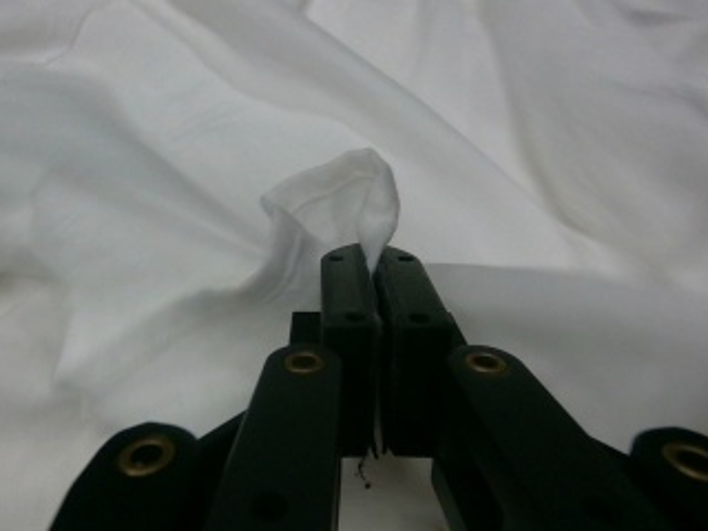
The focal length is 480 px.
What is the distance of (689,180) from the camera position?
0.666 feet

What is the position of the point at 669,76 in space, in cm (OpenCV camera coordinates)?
(15.2, -9.2, 24.3)

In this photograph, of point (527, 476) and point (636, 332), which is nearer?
point (527, 476)

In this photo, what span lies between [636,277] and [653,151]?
2.47 inches

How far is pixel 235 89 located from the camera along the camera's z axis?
23.9cm

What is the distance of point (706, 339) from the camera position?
169mm

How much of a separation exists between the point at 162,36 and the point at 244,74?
0.153 ft

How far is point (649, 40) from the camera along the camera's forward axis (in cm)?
24.8

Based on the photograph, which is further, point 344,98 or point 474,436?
point 344,98

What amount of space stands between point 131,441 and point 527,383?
0.174 ft

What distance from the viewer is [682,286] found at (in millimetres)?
181

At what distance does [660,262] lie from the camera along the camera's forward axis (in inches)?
7.39

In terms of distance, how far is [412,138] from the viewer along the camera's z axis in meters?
0.220

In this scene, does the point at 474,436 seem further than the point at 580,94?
No

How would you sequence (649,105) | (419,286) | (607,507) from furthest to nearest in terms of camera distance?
(649,105), (419,286), (607,507)

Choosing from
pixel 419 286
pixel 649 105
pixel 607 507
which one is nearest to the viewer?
pixel 607 507

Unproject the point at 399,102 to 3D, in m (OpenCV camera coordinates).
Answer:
(0.021, -0.076, 0.226)

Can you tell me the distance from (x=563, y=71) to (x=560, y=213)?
84 mm

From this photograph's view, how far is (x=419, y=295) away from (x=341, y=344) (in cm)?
1.7

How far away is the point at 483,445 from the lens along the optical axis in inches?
2.33

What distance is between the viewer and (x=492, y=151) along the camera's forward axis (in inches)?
8.67

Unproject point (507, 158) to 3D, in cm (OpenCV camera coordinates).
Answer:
(6.8, -4.8, 21.8)
